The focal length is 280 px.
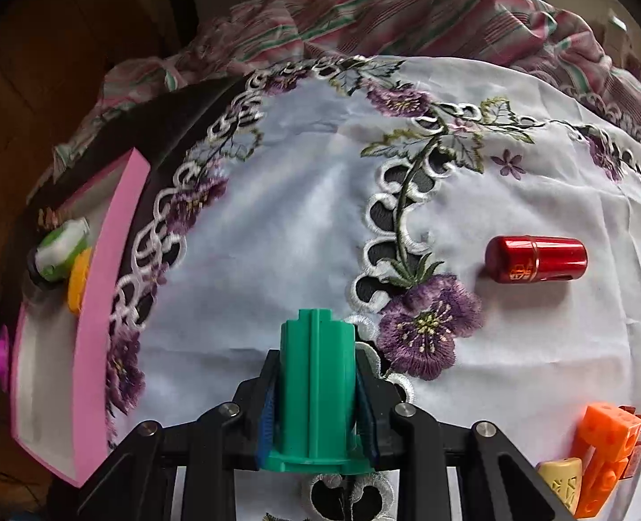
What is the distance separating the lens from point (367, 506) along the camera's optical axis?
0.087 metres

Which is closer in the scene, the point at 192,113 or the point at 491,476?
the point at 491,476

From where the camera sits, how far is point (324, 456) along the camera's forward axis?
7.6 cm

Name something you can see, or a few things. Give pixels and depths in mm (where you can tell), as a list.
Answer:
- white embroidered cloth (277,217): 173 mm
- green ribbed plastic cylinder (318,382): 85 mm
- box (99,328): 143 mm
- orange holed block (606,454)
- red cylinder (536,258): 112 mm

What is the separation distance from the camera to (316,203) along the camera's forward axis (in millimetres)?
174

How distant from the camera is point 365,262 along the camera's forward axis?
15.0cm

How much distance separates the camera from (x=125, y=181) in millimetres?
198

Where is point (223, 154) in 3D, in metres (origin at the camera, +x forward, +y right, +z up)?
(0.220, -0.085, 0.095)

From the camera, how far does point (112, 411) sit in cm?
12.4

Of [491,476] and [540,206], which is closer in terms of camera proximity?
[491,476]

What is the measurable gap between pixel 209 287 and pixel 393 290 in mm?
108

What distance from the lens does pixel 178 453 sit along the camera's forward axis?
0.056 meters

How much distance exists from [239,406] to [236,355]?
6.3 centimetres

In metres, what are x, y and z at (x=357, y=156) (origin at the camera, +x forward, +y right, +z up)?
(0.188, 0.027, 0.076)

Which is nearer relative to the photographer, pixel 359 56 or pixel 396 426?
pixel 396 426

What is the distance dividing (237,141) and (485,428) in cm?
26.1

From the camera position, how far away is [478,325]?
122 millimetres

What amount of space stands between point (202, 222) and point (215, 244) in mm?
26
